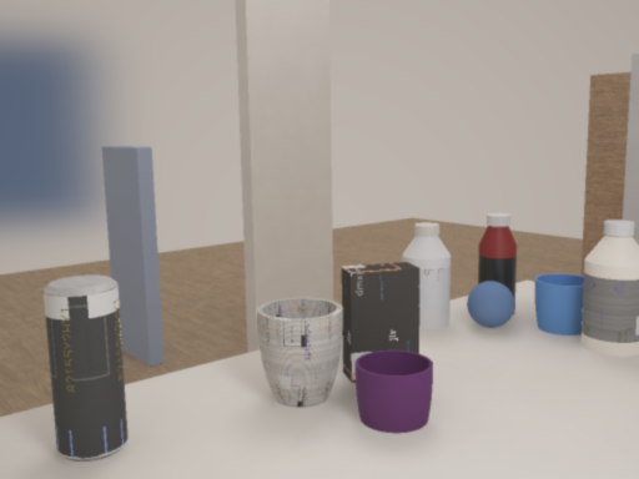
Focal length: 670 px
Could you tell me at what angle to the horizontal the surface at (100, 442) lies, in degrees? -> About 90°
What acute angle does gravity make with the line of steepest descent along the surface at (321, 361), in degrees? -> About 7°
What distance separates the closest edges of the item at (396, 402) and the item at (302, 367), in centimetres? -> About 2.4cm
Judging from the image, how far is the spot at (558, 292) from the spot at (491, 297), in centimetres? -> About 7.6cm
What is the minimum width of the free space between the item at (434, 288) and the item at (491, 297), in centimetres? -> About 2.1cm
